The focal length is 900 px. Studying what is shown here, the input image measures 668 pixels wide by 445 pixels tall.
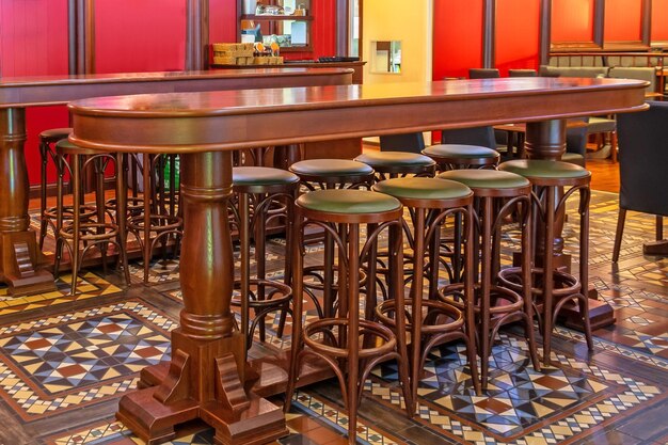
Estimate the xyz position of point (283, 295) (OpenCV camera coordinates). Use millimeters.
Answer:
(-227, 325, 4023)

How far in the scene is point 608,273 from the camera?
520 centimetres

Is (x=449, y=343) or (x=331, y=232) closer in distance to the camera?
(x=331, y=232)

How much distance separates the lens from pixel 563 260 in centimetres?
437

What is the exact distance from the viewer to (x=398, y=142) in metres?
6.04

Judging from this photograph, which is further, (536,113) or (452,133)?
(452,133)

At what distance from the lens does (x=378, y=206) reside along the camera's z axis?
2977mm

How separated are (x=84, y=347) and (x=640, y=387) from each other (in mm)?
2326

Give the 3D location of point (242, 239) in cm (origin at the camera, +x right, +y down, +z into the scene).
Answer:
(-34, 6, 336)

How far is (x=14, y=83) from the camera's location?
4391 millimetres

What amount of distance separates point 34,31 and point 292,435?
16.7 feet

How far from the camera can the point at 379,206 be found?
2.98 metres

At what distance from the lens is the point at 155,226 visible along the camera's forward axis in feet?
16.6

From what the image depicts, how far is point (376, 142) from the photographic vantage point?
10.7 metres

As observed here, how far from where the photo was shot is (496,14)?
1130cm

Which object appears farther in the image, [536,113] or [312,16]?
[312,16]

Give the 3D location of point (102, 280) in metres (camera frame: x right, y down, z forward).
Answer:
(-1.28, 0.32, 4.99)

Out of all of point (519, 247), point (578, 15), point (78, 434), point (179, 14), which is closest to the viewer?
point (78, 434)

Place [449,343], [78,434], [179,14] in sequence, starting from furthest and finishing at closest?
[179,14] → [449,343] → [78,434]

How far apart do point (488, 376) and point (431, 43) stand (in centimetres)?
746

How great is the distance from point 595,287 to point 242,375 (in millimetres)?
2470

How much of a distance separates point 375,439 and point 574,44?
424 inches

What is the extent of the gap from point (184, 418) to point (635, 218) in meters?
4.75
